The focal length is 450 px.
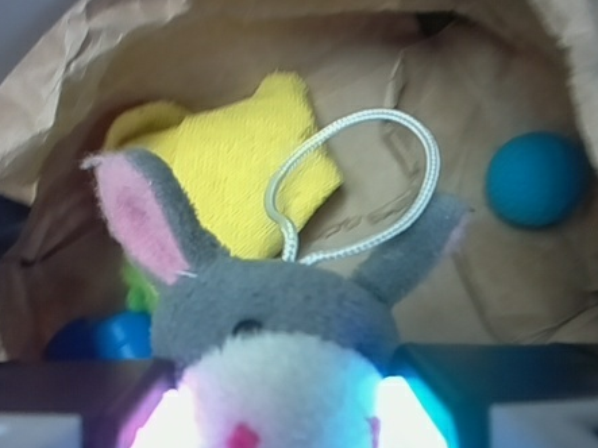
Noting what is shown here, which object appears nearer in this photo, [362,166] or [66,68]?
[66,68]

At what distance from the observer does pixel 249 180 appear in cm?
17.9

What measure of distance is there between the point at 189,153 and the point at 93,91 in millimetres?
43

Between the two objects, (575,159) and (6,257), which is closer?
(6,257)

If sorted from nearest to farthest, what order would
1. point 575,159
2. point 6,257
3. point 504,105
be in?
1. point 6,257
2. point 575,159
3. point 504,105

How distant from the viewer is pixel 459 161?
0.718ft

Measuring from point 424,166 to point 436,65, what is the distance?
0.051m

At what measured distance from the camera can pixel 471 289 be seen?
0.695ft

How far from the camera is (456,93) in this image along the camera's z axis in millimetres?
222

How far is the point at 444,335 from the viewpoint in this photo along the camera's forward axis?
0.210m

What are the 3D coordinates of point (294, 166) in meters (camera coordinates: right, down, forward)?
(-0.002, -0.024, 0.189)

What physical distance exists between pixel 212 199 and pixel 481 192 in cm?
12.8

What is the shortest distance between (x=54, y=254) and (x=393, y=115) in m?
0.186

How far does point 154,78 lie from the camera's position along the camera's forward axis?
19.4 cm

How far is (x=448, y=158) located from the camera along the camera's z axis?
0.219 meters

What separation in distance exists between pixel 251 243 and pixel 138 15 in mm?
93

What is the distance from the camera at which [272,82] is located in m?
0.216

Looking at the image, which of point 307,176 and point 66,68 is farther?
point 307,176

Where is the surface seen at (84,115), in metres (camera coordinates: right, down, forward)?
(-0.075, -0.038, 0.150)

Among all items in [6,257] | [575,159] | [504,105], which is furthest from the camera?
[504,105]

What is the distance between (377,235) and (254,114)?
81mm

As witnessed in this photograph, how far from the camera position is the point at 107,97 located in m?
0.178

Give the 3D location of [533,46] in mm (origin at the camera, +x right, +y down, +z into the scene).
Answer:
(97, -73, 185)
